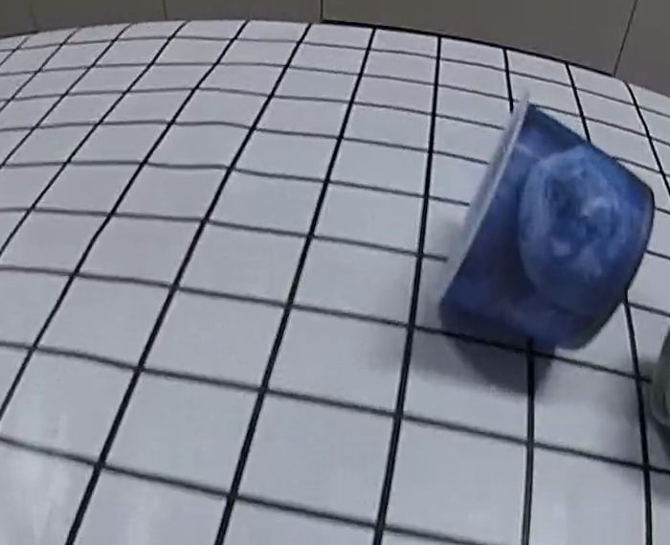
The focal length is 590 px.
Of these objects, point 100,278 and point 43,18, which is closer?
point 100,278

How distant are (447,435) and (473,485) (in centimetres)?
1.9

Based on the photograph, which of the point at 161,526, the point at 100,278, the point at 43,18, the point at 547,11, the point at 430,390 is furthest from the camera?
the point at 43,18

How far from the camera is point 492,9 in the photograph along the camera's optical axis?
1335mm

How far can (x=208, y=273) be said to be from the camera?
0.746 ft

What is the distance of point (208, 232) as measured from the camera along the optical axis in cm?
24.4

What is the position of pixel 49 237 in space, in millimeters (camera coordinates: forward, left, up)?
(244, 128, 22)

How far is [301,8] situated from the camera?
1.446 meters

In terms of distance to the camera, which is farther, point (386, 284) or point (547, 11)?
point (547, 11)

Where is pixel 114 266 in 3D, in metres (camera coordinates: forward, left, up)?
(0.230, 0.090, 0.005)

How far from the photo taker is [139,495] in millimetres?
162

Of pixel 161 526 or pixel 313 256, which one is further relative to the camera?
pixel 313 256

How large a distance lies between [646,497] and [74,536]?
189mm

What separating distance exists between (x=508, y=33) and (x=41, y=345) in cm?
145.5

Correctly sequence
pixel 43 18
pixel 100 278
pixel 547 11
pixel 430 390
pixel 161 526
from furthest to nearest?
pixel 43 18
pixel 547 11
pixel 100 278
pixel 430 390
pixel 161 526

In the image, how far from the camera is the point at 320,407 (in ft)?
0.613

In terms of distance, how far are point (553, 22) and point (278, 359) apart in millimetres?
1437

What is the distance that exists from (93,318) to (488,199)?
148 mm

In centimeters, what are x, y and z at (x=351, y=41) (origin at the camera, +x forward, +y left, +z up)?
(38.3, -1.4, 16.1)

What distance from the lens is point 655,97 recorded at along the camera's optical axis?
36.9cm

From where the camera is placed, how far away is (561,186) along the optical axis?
162 millimetres

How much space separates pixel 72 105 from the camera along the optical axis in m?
0.329

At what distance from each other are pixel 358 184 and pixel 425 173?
3.4 centimetres
